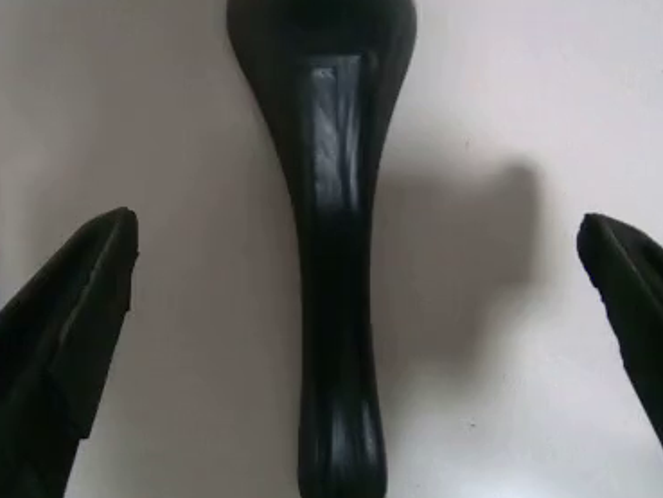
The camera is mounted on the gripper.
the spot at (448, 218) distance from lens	6 in
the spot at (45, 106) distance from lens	6 in
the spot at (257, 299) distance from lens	6 in
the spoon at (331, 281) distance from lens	6 in
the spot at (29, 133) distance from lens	6 in
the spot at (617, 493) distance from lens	7 in
